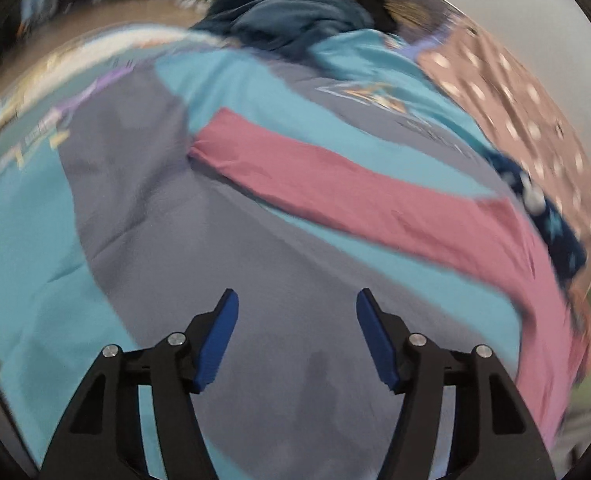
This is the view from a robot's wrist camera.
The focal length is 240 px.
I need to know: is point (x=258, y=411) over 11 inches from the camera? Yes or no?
no
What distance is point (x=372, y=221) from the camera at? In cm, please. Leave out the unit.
20.8
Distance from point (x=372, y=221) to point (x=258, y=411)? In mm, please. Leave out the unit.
177
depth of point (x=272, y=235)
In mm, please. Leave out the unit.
191
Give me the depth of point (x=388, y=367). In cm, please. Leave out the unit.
6.8
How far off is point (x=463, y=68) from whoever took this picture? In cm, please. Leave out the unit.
59.4
